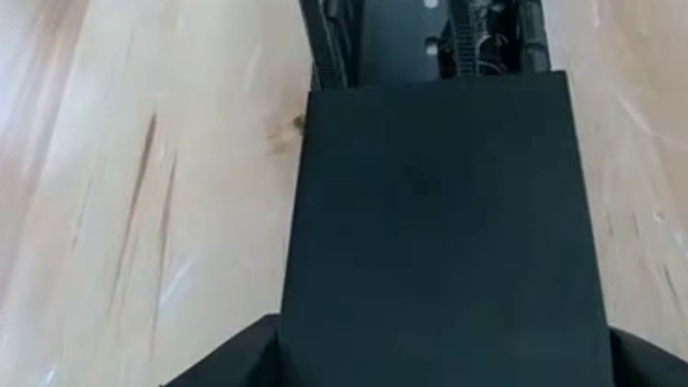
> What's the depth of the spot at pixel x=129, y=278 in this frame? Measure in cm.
15.5 cm
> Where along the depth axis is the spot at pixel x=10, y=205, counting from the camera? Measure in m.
0.176 m
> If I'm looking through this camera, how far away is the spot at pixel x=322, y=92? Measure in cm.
11.3 cm
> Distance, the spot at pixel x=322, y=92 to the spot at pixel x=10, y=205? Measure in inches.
4.4 in
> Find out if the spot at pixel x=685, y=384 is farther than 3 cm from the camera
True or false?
True
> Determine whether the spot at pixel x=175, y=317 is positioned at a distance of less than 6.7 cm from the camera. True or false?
False
